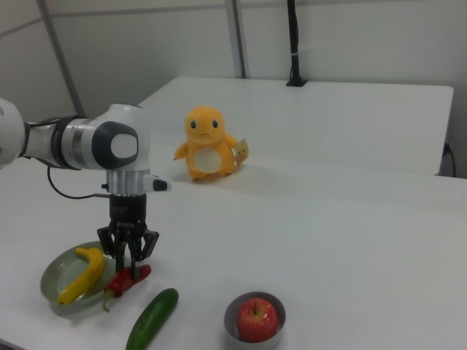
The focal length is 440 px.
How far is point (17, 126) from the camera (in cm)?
62.3
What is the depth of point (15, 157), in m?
0.641
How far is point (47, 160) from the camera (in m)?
0.838
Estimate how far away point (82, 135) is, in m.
0.796
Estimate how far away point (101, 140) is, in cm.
79.2
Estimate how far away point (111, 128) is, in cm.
80.8
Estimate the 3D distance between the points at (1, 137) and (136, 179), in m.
0.324
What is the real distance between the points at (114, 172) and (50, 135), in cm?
13.7
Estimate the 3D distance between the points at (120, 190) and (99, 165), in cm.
9.6
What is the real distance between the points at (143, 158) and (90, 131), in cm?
14.2
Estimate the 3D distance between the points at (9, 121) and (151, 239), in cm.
38.8
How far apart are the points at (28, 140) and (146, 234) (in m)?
0.293
